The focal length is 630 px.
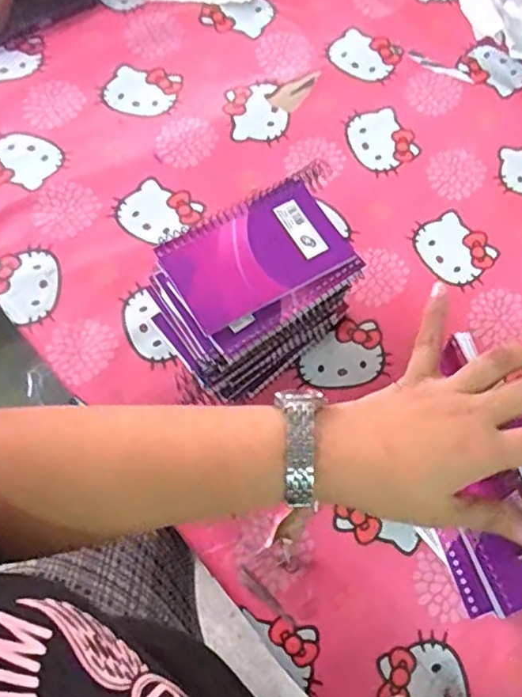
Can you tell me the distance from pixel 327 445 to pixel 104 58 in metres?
0.597

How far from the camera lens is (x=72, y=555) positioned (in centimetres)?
54.5

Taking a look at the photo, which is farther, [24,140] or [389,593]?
[24,140]

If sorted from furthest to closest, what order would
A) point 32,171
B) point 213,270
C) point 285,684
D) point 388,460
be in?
point 285,684, point 32,171, point 213,270, point 388,460

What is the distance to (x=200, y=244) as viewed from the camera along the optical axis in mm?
484

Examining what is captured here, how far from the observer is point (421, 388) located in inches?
14.22

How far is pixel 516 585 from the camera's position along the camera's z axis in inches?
14.94

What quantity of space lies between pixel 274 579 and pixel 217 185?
40.9cm

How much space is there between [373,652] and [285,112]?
563 millimetres

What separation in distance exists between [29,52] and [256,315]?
487 mm

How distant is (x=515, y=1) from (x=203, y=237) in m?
0.571

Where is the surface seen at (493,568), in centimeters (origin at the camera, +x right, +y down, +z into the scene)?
(14.9, 14.1, 38.7)

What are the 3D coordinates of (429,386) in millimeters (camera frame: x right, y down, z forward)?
(99, 22, 362)

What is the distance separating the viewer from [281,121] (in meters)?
0.720

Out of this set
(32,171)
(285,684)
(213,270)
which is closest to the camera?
(213,270)

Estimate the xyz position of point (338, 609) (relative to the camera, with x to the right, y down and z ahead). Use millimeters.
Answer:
(64, 215, 503)

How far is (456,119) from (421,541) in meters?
0.471

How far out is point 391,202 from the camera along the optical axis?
2.223 ft

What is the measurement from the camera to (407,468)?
1.075 ft

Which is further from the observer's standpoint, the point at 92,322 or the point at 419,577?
the point at 92,322

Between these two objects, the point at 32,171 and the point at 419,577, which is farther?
the point at 32,171

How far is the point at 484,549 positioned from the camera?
0.393 m

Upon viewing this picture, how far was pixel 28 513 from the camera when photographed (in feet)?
1.026
